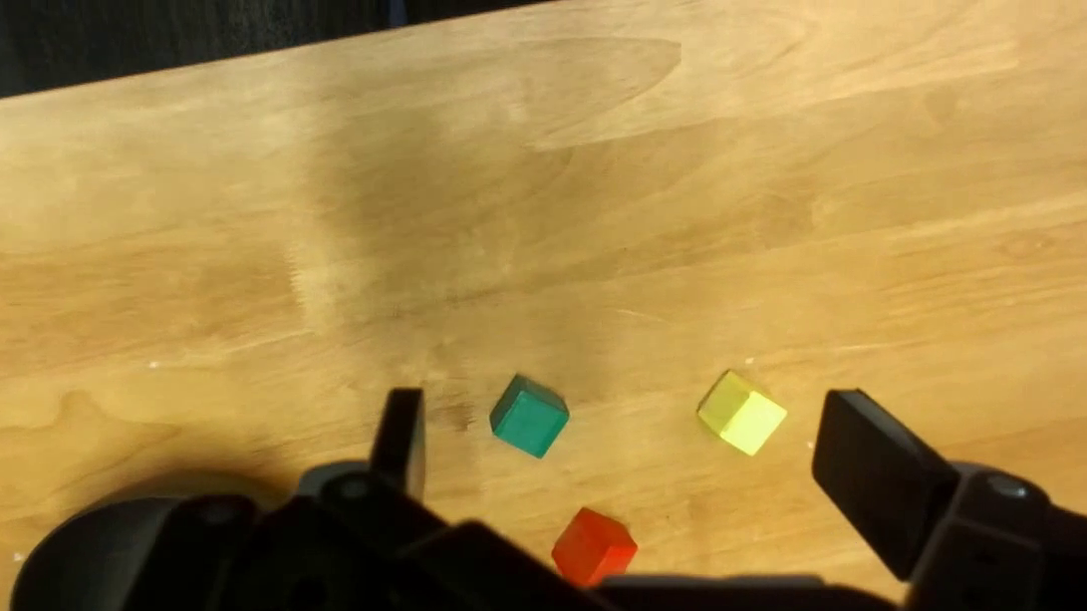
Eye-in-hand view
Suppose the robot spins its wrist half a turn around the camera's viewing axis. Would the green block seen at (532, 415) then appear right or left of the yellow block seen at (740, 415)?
Right.
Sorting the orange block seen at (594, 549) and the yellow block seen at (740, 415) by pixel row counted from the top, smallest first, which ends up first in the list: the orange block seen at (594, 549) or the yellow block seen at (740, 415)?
The yellow block.
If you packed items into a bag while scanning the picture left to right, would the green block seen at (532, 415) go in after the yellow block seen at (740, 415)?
No.
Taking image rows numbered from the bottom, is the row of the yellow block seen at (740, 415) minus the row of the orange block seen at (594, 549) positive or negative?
Positive.
